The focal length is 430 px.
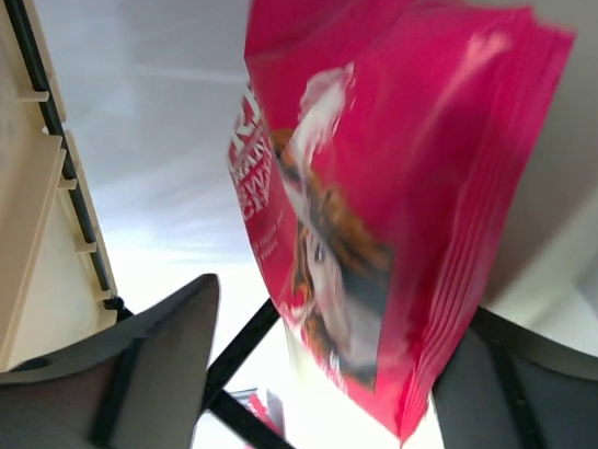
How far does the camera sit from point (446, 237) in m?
0.09

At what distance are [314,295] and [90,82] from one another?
0.35 metres

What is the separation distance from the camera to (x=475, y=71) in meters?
0.08

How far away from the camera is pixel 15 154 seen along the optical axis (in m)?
0.27

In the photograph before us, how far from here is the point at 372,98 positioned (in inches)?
3.96

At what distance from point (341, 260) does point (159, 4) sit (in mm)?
332

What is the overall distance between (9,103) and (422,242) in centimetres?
27.4

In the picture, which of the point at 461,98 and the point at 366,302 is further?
the point at 366,302

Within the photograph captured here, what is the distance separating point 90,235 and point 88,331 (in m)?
0.10

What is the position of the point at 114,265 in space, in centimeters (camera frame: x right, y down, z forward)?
(-24.8, 5.5, 58.7)

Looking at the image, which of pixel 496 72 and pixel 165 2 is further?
pixel 165 2

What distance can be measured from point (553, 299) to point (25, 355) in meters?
0.29

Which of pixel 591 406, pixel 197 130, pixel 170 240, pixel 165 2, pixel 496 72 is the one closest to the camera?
pixel 591 406

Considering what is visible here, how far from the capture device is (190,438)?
0.391 feet

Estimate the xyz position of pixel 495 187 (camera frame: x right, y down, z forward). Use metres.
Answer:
(0.040, -0.007, 0.084)

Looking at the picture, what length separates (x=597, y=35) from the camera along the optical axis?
3.98 inches

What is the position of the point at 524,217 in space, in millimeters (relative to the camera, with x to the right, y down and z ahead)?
(67, -2, 125)

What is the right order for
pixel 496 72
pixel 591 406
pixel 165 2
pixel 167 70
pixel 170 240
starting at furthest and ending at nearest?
pixel 170 240
pixel 167 70
pixel 165 2
pixel 496 72
pixel 591 406

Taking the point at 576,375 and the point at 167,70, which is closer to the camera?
the point at 576,375

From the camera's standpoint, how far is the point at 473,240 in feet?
0.29

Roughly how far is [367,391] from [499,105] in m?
0.10

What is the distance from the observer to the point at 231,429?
17.17 inches

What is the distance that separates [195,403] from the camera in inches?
4.92
